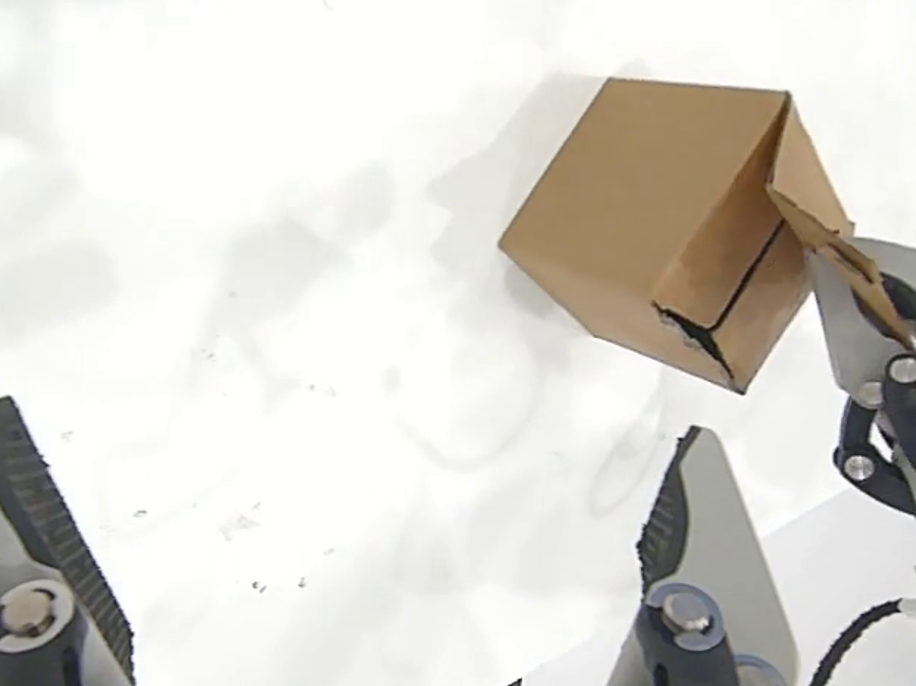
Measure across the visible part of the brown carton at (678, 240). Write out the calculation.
Physical size ≈ 13.1 cm
Edge pixels: (603, 83), (749, 385)
Size in pixels = sqrt((749 - 603)^2 + (385 - 83)^2) = 335 px
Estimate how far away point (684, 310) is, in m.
0.24
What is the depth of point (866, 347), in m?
0.21
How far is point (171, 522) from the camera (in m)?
0.27
